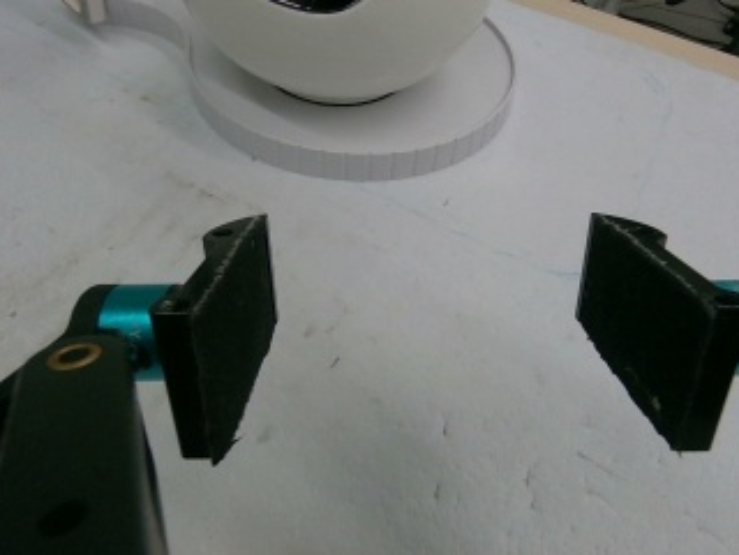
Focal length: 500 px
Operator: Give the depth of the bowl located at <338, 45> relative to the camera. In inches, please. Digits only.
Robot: 7.1
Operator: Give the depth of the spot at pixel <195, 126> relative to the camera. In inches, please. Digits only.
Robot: 9.2
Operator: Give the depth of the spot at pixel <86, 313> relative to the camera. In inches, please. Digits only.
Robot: 3.3
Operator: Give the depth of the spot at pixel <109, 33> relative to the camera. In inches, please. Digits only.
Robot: 10.8
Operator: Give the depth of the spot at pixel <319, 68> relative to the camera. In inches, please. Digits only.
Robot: 7.5
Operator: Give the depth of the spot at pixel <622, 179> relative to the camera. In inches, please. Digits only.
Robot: 9.1
